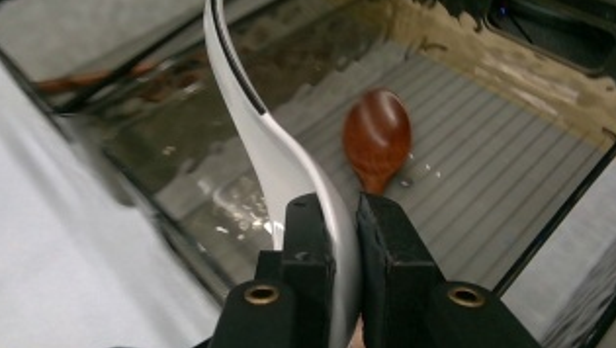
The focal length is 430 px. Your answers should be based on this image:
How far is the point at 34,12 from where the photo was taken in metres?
0.293

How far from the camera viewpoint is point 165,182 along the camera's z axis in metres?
0.220

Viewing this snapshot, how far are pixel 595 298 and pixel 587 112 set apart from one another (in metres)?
0.163

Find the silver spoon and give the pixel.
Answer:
(245, 108)

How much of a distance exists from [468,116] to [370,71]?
0.073 m

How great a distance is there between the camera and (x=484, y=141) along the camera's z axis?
0.274m

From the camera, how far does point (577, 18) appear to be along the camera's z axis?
260 millimetres

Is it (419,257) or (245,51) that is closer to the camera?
(419,257)

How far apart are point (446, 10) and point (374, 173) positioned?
14.6cm

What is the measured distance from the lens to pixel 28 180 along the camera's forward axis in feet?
0.866

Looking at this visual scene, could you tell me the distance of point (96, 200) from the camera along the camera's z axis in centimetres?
25.2

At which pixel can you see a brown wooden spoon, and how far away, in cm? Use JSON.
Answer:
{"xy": [378, 135], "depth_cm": 25.8}

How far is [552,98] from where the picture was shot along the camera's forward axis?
0.286 metres

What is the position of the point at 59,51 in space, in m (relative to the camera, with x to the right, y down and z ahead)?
(-0.187, -0.092, 0.317)

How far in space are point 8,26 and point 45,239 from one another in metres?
0.155

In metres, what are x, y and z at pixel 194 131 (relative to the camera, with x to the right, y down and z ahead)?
(-0.060, -0.022, 0.225)

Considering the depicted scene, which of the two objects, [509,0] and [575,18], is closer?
[575,18]

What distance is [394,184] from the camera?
25.4 centimetres

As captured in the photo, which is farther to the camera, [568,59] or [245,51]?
[568,59]
